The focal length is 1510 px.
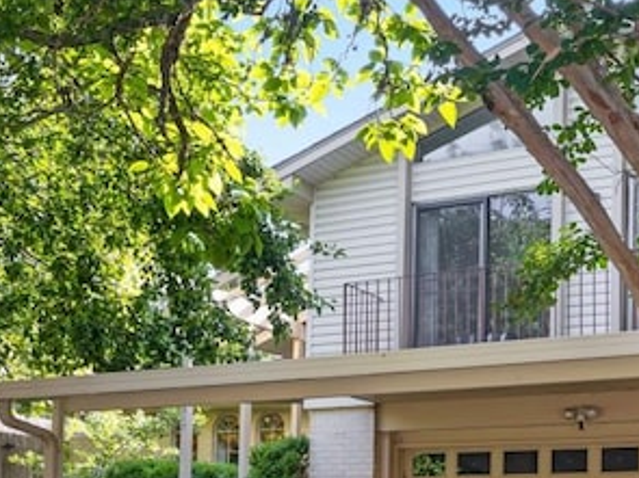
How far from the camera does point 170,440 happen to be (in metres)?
28.1

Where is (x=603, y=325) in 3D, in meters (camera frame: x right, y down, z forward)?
(2.93, 0.89, 15.54)

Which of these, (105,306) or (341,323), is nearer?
(105,306)

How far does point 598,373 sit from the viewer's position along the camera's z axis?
1232cm

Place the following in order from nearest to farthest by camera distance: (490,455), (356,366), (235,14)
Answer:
(235,14) → (356,366) → (490,455)

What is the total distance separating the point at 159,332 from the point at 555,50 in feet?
28.4

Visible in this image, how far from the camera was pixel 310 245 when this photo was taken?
1689 centimetres

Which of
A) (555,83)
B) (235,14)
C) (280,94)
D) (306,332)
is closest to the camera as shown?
(555,83)

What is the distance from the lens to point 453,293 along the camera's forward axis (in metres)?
16.9

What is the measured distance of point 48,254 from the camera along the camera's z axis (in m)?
12.0

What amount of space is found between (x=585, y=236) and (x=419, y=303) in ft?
21.4

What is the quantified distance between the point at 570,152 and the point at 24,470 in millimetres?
18182

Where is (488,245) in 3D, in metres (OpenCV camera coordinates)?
(1.89, 0.07, 16.88)

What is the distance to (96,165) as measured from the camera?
38.6ft

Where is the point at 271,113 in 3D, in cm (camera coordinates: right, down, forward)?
(-32, -84, 1002)

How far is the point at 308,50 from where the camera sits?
8954 mm

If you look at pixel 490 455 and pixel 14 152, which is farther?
pixel 490 455

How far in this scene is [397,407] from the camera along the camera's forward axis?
1714 cm

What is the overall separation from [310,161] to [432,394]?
3.16 m

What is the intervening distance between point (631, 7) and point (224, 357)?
1015cm

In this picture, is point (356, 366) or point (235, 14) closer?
point (235, 14)

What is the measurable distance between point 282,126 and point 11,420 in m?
5.29

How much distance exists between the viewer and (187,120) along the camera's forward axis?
9.76m
